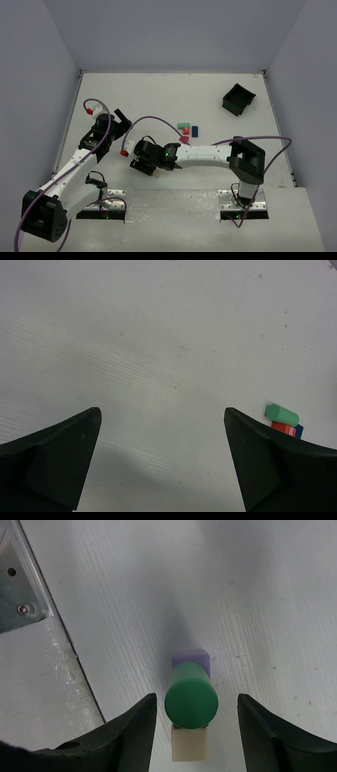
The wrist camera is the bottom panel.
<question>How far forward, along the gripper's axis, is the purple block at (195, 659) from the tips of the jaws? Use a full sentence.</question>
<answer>Along the tool axis, the purple block at (195, 659) sits beyond the tool tip by 0.043 m.</answer>
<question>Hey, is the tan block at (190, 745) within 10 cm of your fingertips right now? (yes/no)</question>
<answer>yes</answer>
